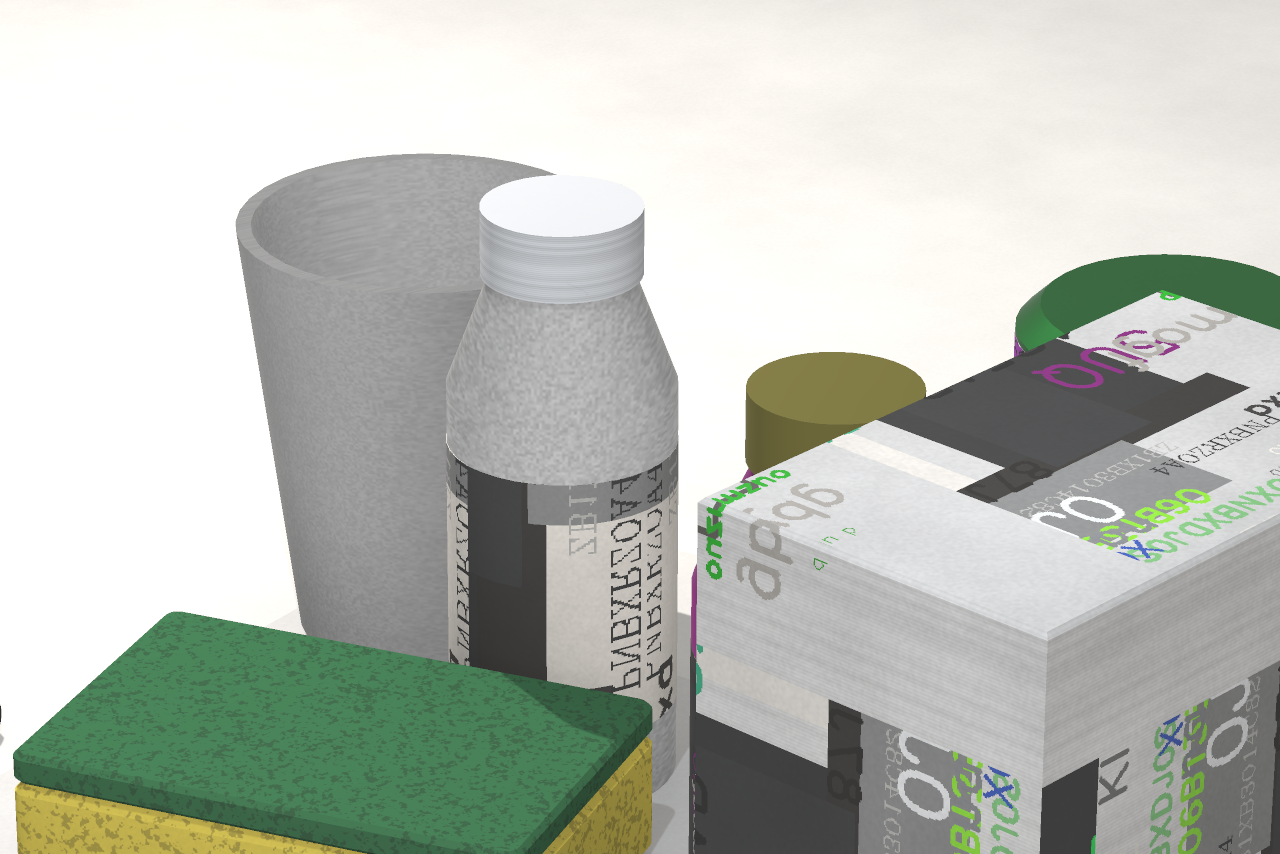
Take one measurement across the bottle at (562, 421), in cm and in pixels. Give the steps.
Physical size ≈ 9.3 cm
Opposite edges: (562, 175), (562, 683)
Size in the image = 683 - 175 = 508 px
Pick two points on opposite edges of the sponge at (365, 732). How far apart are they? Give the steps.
Physical size ≈ 11.1 cm
Opposite edges: (35, 732), (649, 732)
Size in the image = 649 - 35 = 614 px
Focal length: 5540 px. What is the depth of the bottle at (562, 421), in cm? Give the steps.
Distance = focal length * physical size / size in the image = 5540 * 9.3 / 508 = 101.4 cm
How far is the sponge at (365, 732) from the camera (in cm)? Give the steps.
Distance = focal length * physical size / size in the image = 5540 * 11.1 / 614 = 100.2 cm
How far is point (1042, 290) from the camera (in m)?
0.918
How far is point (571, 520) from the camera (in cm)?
100.7
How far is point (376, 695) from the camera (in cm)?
100.9
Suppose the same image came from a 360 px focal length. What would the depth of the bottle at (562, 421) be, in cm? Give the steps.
Distance = focal length * physical size / size in the image = 360 * 9.3 / 508 = 6.6 cm
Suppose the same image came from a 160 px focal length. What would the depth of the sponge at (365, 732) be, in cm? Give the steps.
Distance = focal length * physical size / size in the image = 160 * 11.1 / 614 = 2.9 cm
